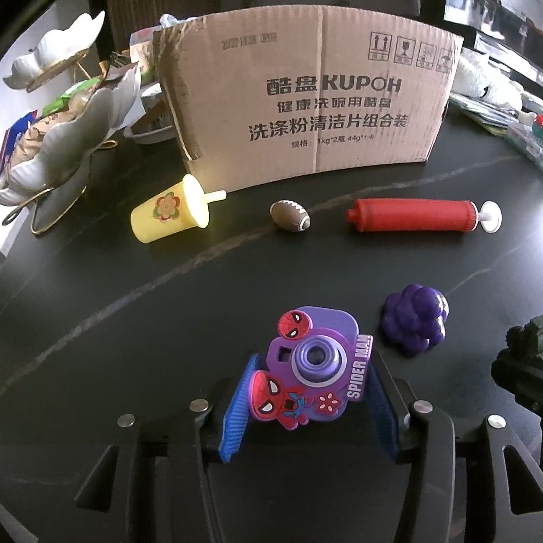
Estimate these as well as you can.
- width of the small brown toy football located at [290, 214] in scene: 0.027 metres
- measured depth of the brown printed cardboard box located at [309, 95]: 0.143 metres
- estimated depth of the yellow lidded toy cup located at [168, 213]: 0.156 metres
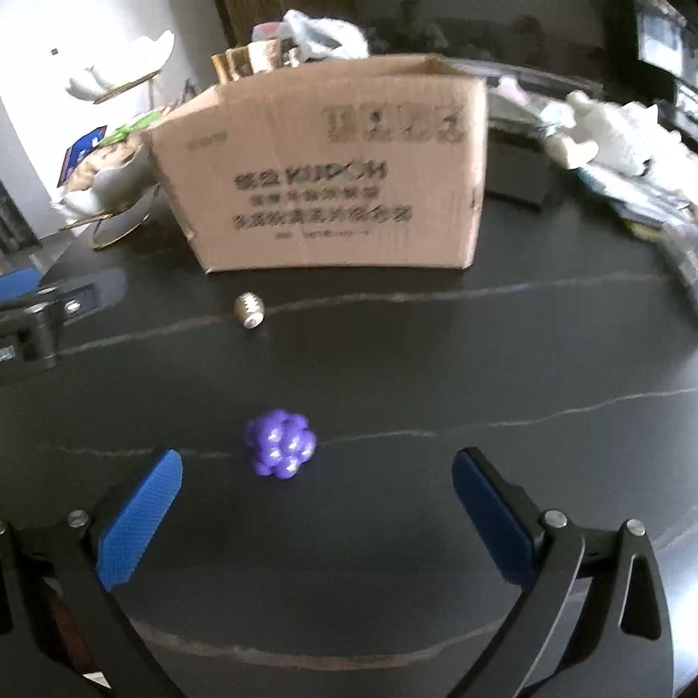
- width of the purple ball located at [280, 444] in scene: 0.035 metres
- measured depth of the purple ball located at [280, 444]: 0.165 metres
